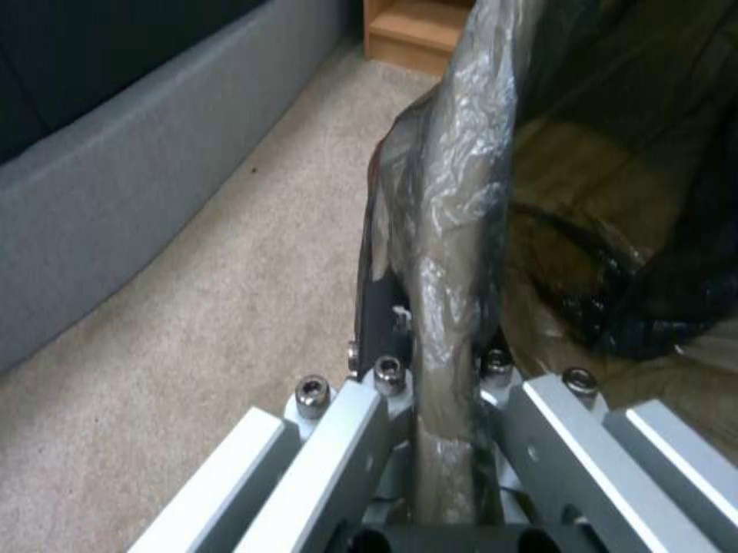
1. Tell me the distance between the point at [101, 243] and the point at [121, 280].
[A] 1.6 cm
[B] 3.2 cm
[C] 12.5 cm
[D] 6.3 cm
[D]
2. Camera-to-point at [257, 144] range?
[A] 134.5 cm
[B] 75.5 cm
[B]
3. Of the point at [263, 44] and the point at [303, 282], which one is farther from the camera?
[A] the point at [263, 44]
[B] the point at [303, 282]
[A]
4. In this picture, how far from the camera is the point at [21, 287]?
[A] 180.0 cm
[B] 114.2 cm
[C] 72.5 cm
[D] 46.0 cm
[D]
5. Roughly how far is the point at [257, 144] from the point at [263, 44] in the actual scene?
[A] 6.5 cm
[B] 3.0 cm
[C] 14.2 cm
[C]
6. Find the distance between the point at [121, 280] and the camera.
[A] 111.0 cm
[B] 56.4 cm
[B]
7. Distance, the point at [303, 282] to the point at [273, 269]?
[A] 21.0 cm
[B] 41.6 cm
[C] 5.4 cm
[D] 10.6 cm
[C]
